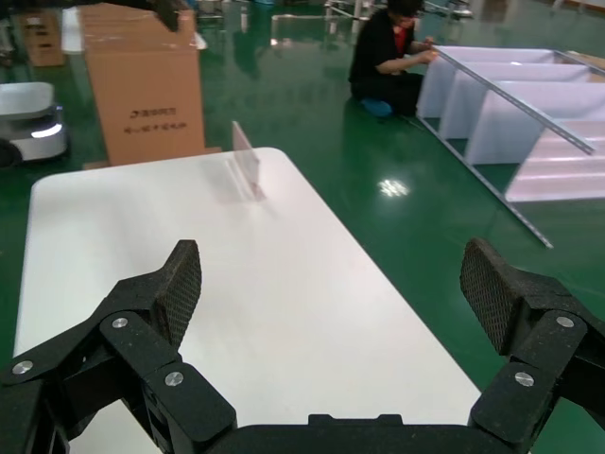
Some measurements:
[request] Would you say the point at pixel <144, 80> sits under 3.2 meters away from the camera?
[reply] yes
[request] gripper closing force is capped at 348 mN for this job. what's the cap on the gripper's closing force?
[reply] 348 mN
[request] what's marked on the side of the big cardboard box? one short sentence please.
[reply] it has a couple of lines of dark printed writing on it, too blurry to read.
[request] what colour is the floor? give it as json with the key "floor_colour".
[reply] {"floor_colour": "green"}
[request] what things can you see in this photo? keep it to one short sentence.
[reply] there's a white table with a small clear upright panel, a cardboard box, a person working by a shelf unit on its side, a white wheeled machine and a black gripper.
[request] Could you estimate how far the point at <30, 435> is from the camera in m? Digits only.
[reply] 0.07
